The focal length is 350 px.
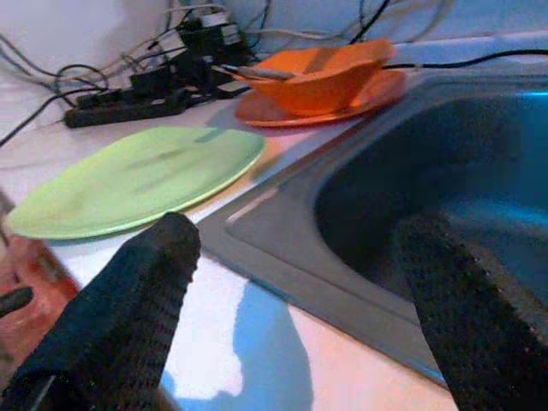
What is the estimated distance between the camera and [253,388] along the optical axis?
14.5 centimetres

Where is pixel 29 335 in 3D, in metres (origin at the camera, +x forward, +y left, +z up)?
(0.431, 0.306, -0.168)

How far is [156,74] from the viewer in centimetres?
56.7

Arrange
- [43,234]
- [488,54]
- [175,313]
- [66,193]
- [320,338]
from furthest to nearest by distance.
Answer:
[488,54], [66,193], [43,234], [320,338], [175,313]

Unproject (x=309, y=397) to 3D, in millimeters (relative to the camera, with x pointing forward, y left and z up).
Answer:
(136, -15, -78)

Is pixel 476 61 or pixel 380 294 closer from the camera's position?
pixel 380 294

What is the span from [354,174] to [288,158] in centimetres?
6.4

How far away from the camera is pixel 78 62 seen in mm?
714

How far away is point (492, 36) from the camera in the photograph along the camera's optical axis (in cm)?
44.3

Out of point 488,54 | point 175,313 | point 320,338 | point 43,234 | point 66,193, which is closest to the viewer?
point 175,313

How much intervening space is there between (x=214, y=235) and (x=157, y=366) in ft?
0.544

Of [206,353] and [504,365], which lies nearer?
[504,365]

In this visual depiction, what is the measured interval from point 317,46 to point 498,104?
336 millimetres

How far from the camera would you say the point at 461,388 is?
72 millimetres

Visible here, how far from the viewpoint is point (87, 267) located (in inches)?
9.51

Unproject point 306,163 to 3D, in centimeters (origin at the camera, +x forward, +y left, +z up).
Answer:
(30.9, -3.1, 3.4)

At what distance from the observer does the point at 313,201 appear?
10.25 inches

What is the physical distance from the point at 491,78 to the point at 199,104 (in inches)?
17.18

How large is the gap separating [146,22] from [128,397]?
887 mm

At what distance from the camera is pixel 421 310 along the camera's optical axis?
0.284 feet

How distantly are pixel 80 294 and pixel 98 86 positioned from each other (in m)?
0.778

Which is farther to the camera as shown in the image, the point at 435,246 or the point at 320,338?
the point at 320,338

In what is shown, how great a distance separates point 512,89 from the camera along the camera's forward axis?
14.85 inches
